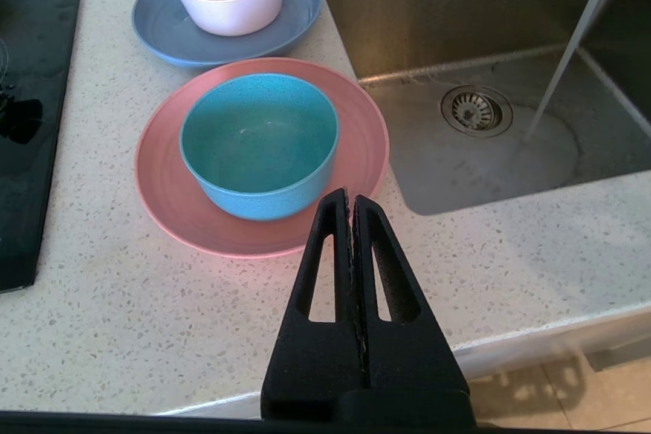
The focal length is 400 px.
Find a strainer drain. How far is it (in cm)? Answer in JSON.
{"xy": [474, 106], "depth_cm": 64.4}
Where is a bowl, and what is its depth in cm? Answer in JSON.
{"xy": [260, 129], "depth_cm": 31.8}
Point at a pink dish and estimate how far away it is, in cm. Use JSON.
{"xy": [230, 236], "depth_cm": 27.0}
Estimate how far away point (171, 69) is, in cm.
38.1
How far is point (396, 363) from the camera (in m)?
0.07
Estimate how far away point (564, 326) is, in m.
0.26
